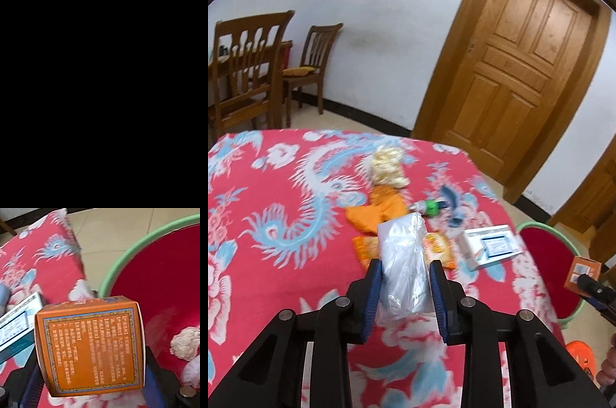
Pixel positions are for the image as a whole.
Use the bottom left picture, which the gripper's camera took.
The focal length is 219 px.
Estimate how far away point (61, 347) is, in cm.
9.7
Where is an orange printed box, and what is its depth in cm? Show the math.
Location: (91, 347)
Edge pixels: (36, 352), (144, 341)
Span in pixels = √((144 − 36)² + (352 − 341)²) = 109 px
True span ≈ 5.0 cm
Depth = focal length × true span ÷ span in pixels = 219 × 5.0 ÷ 109 = 10.0 cm
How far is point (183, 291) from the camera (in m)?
0.359
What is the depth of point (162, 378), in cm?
8.5
